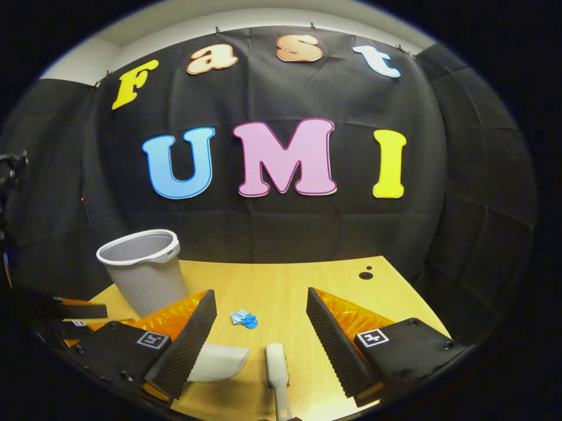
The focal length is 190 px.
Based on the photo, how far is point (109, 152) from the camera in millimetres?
565

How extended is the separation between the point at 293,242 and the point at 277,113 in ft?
1.740

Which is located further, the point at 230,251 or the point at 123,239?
the point at 230,251

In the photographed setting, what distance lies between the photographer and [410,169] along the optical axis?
0.604m

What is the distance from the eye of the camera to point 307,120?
0.562 m

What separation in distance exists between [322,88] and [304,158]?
317 mm

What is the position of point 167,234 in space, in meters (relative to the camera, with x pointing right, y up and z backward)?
(-0.285, -0.070, -0.409)

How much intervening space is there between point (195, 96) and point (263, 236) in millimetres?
662

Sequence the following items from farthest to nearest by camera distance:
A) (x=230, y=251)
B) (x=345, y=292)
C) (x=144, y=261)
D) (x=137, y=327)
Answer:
(x=230, y=251) > (x=345, y=292) > (x=144, y=261) > (x=137, y=327)

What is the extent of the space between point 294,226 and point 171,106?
715 millimetres

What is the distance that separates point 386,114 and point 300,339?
2.798 feet

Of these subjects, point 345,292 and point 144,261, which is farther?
point 345,292

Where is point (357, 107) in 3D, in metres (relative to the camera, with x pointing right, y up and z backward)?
(0.291, 0.416, -0.543)

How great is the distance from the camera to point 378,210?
2.146ft

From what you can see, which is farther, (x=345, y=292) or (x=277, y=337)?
(x=345, y=292)

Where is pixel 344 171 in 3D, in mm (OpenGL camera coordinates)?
(223, 154, -613)

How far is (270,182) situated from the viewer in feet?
2.053

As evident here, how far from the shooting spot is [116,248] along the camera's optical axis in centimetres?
33.8

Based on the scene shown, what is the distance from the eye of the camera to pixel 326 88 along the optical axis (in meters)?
0.523

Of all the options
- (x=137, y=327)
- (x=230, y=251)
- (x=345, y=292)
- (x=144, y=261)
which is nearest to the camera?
(x=137, y=327)

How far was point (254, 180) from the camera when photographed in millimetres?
622

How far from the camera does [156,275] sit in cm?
30.4

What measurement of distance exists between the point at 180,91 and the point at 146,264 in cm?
70.2
